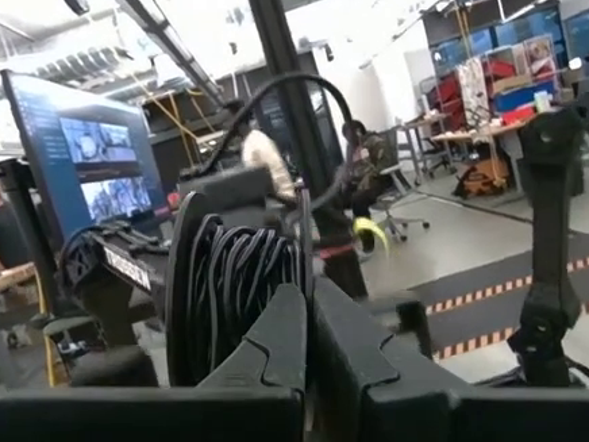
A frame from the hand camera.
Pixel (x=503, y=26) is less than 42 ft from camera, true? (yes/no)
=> Yes
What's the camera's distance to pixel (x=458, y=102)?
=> 16.7 ft
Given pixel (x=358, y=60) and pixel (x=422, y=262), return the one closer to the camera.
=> Pixel (x=422, y=262)
